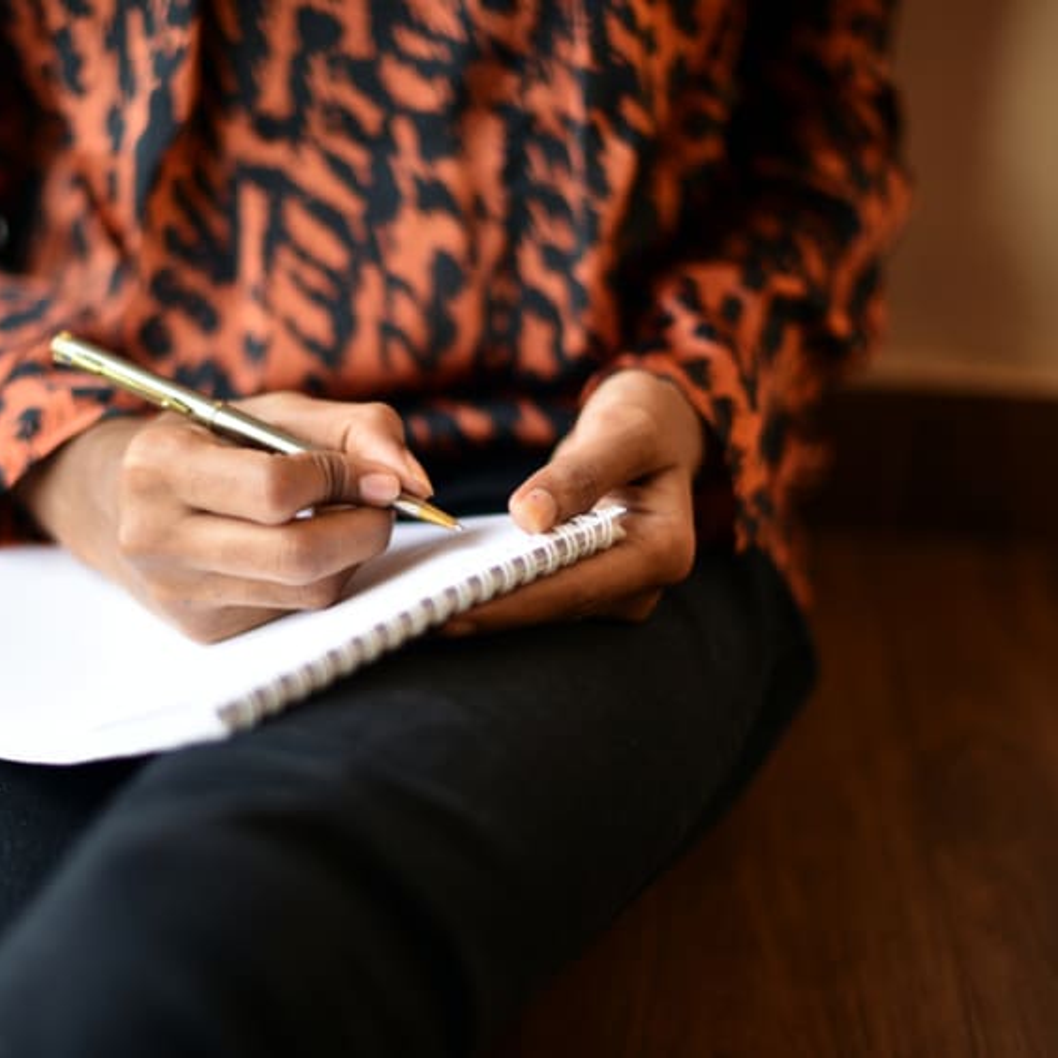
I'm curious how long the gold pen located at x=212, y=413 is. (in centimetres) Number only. 12.9
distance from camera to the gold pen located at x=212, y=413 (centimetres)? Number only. 57.9
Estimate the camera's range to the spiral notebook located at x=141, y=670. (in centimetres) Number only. 56.3
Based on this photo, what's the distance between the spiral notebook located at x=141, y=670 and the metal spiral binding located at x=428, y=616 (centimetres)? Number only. 8.6
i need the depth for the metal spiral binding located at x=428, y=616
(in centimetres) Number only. 53.3
